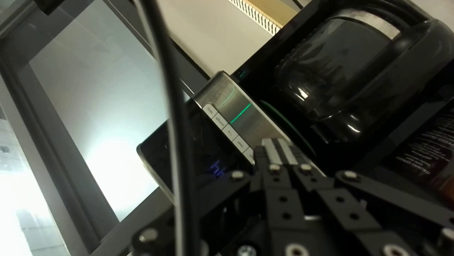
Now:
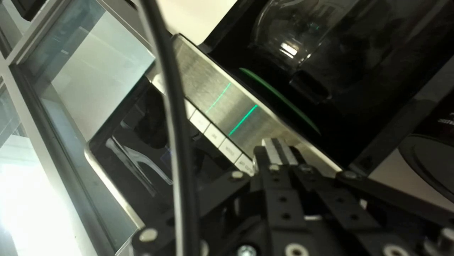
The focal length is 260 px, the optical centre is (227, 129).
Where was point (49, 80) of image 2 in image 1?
[27, 60]
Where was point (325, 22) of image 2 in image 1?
[331, 80]
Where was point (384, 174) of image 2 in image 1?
hidden
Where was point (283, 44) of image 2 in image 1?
[298, 90]
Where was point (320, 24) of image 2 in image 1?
[326, 80]
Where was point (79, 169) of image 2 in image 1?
[62, 157]
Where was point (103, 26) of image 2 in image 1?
[94, 14]
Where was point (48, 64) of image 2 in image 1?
[28, 44]
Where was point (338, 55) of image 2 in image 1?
[348, 119]
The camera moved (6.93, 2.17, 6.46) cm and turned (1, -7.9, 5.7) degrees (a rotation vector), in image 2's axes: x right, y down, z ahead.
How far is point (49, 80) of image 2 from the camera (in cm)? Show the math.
Match in image 1: (27, 60)
Lens distortion: small
Corrected for the turn = (27, 60) rotated by (-1, 7.9, -5.7) degrees = (75, 87)
Shift in x = 75 − 49 = 26 px
Pixels from centre = 75 − 227 = -152 px
Depth = (focal length × move right − pixels from centre × move ahead) / shift = (260 × 6.93 − (-152) × 6.46) / 26 = (1801.8 − (-981.92)) / 26 = 2783.72 / 26 = 107.1 cm
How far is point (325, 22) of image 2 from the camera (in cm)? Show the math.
Match in image 1: (331, 80)
Lens distortion: small
Corrected for the turn = (331, 80) rotated by (-1, 7.9, -5.7) degrees = (369, 69)
Shift in y = 69 − 22 = 47 px
Pixels from centre = 69 − 129 = -60 px
Depth = (focal length × move down − pixels from centre × move ahead) / shift = (260 × 2.17 − (-60) × 6.46) / 47 = (564.2 − (-387.6)) / 47 = 951.8 / 47 = 20.3 cm
